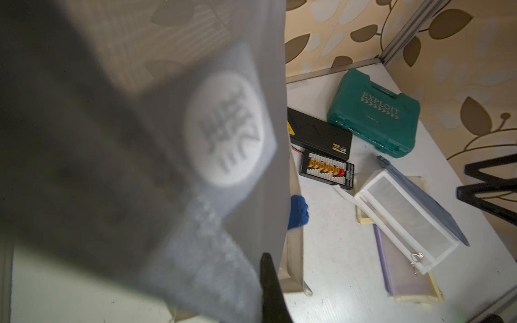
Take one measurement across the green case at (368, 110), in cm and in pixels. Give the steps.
Physical size ≈ 24.1 cm
Endpoints: (335, 93), (415, 134)
Apparent size = sqrt((415 - 335)^2 + (134 - 93)^2) = 90 px
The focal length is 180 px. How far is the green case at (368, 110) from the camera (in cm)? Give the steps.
Distance from the camera = focal length * physical size / apparent size = 180 * 24.1 / 90 = 48.2 cm
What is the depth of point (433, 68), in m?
0.575
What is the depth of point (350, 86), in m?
0.526
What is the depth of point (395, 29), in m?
0.587
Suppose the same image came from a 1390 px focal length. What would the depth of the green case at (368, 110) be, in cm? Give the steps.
Distance from the camera = focal length * physical size / apparent size = 1390 * 24.1 / 90 = 372.2 cm
